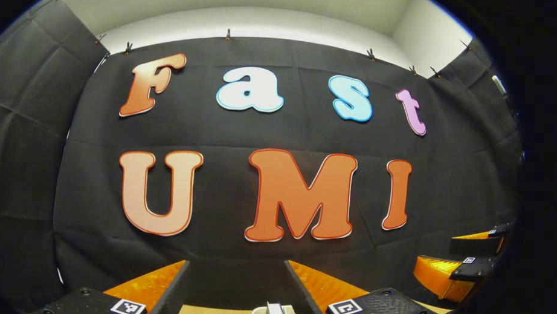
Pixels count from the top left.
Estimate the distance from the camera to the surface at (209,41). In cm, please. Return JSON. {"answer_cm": 73.9}
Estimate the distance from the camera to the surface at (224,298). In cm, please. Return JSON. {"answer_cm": 53.0}
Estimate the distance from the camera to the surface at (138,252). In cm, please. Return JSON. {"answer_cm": 49.2}
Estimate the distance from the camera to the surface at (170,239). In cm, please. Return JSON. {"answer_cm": 52.5}
